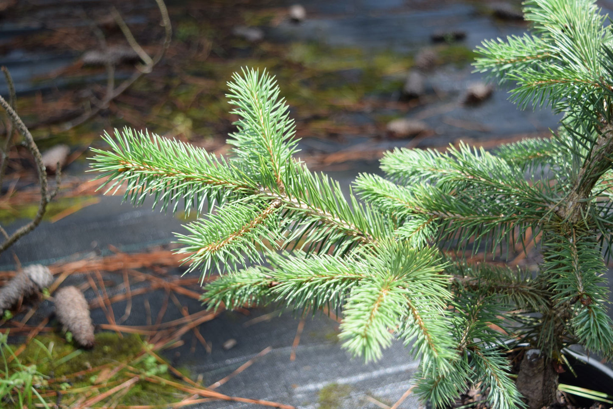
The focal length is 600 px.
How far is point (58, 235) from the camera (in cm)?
78.0
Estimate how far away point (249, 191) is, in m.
0.412
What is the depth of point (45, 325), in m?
0.655
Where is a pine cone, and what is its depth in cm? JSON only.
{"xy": [75, 315], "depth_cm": 64.0}
